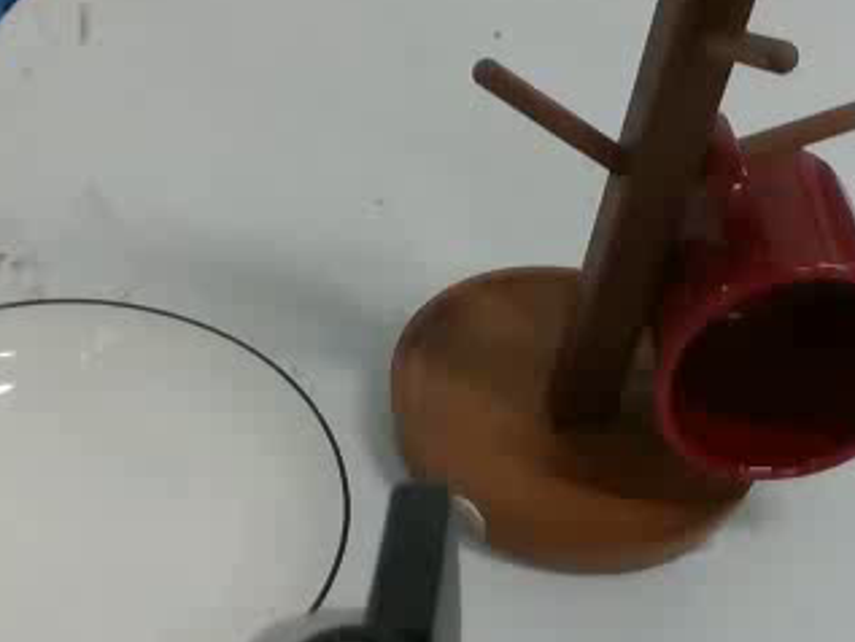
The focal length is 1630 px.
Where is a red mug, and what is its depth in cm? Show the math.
Position in the image: (794, 352)
Endpoints: (750, 477), (842, 187)
Size in pixels = sqrt((842 - 750)^2 + (477 - 187)^2) = 304 px
True size ≈ 11.3 cm
Depth = focal length * true size / size in pixels = 1630 * 11.3 / 304 = 60.6 cm
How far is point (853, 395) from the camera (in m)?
0.60
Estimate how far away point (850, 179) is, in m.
0.83
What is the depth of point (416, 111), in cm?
79.0
